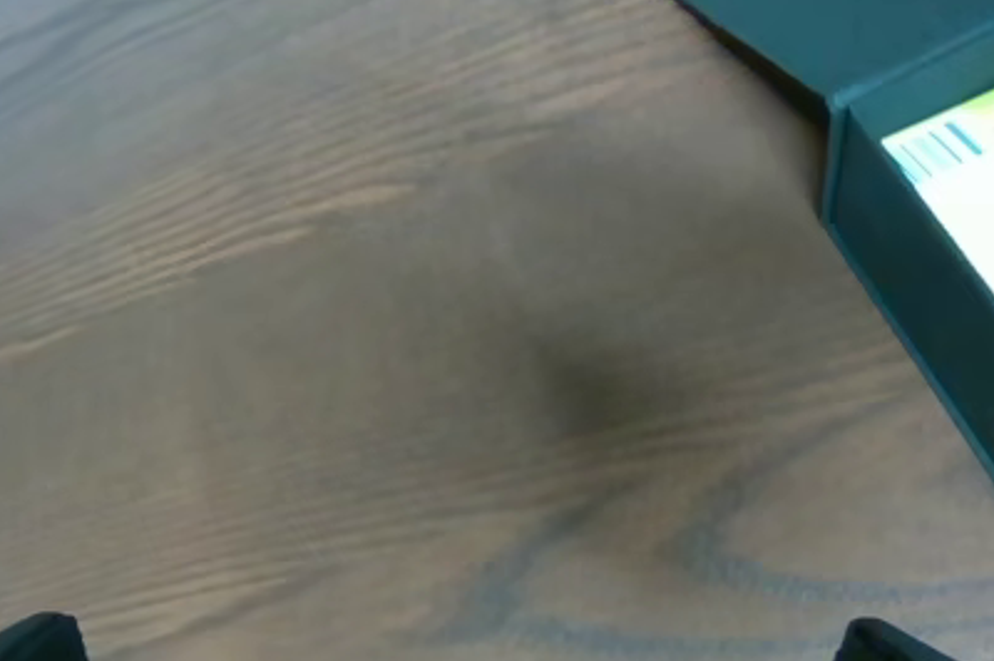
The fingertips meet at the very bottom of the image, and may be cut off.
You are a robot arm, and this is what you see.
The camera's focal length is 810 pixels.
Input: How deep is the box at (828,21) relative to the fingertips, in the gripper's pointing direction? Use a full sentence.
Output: The box at (828,21) lies ahead of the gripper tips, along the gripper axis, by 33.4 centimeters.
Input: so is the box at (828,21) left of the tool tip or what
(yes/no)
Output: No.
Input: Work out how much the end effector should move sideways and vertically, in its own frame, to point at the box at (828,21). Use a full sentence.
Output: To center the box at (828,21) on the tool axis, the gripper moves 17.3 centimeters to the right and 5.6 centimeters up.
